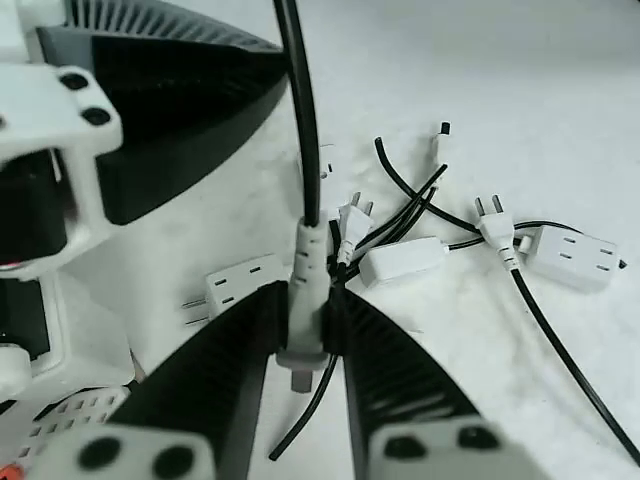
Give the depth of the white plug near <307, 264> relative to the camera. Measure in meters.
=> 0.12 meters
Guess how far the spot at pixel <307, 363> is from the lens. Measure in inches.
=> 5 inches
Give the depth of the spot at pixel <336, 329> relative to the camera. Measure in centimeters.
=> 12 centimeters
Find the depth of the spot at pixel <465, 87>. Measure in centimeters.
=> 37 centimeters
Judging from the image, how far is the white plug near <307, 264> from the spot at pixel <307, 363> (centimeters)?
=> 3 centimeters
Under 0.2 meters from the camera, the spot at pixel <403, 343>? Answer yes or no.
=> yes
